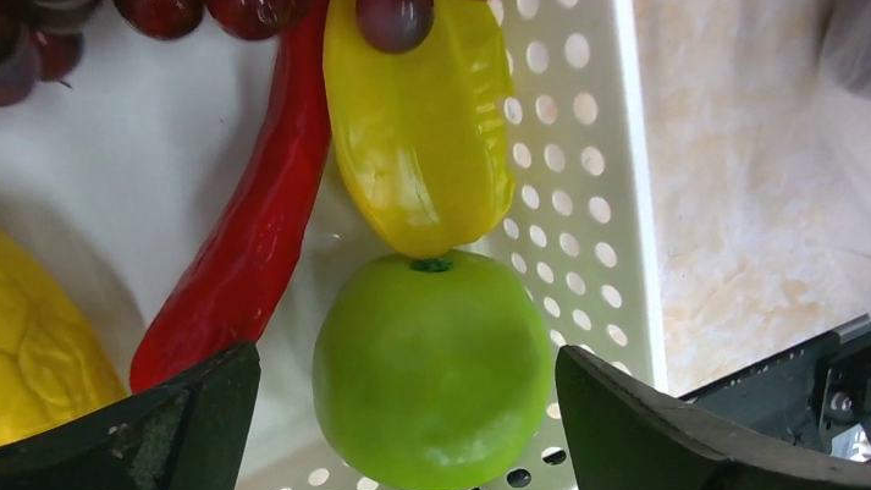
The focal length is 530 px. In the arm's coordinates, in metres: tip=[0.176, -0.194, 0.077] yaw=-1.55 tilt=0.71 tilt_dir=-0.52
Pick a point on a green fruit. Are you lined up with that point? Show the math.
Green fruit: pixel (433, 352)
Where the gripper would land if lowered straight down: (403, 359)
Offset right in the picture ≈ 0.007 m
Offset up in the picture ≈ 0.002 m
Picture right, in the arm's axes = (cos(yaw), sin(yaw)) = (cos(-1.55), sin(-1.55)) = (0.021, -1.000)
Picture up, in the arm's axes = (-sin(yaw), cos(yaw)) = (1.000, 0.021)
Move = offset right * picture right + offset up * picture up = 0.007 * (0.021, -1.000) + 0.002 * (1.000, 0.021) = (0.002, -0.007) m
Target = tip + move = (0.176, -0.194) + (0.002, -0.007) = (0.178, -0.201) m
Distance to move = sqrt(0.002^2 + (-0.007)^2) = 0.007 m
Lined up (within 0.02 m)? 0.007 < 0.02, so yes
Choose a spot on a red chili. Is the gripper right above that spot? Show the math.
Red chili: pixel (243, 242)
Where the gripper would land if lowered straight down: (403, 359)
Offset right in the picture ≈ -0.037 m
Offset up in the picture ≈ 0.031 m
Picture right, in the arm's axes = (cos(yaw), sin(yaw)) = (cos(-1.55), sin(-1.55)) = (0.021, -1.000)
Picture up, in the arm's axes = (-sin(yaw), cos(yaw)) = (1.000, 0.021)
Move = offset right * picture right + offset up * picture up = -0.037 * (0.021, -1.000) + 0.031 * (1.000, 0.021) = (0.030, 0.038) m
Target = tip + move = (0.176, -0.194) + (0.030, 0.038) = (0.206, -0.156) m
Distance to move = sqrt(0.030^2 + 0.038^2) = 0.048 m
Lined up (within 0.02 m)? 0.048 >= 0.02, so no
